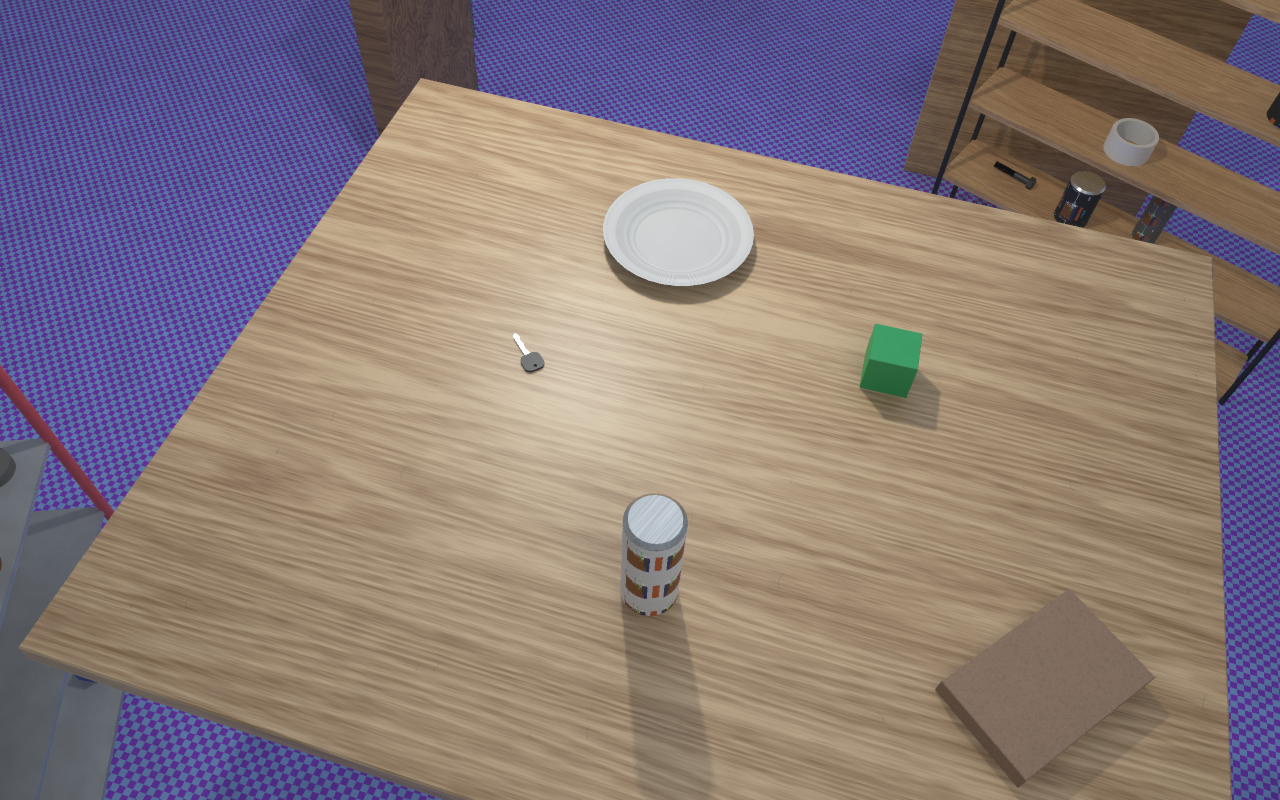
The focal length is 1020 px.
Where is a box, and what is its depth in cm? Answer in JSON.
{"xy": [1043, 686], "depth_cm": 86.8}
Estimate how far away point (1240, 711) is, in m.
1.84
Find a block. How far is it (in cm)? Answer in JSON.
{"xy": [891, 360], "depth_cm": 103.6}
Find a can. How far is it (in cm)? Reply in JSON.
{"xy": [652, 553], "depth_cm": 81.5}
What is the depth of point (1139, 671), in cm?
87.8
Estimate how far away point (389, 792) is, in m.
1.72
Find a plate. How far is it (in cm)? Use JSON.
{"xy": [678, 232], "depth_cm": 119.8}
